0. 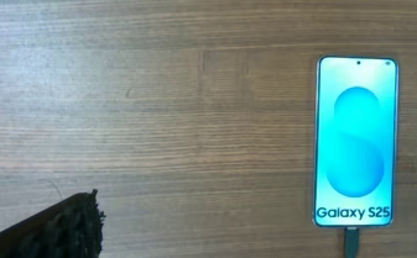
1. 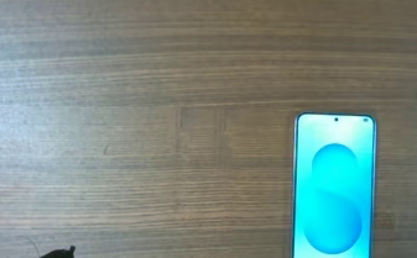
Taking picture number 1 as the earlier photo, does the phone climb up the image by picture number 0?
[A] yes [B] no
[A] yes

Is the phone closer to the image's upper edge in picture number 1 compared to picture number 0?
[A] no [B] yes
[A] no

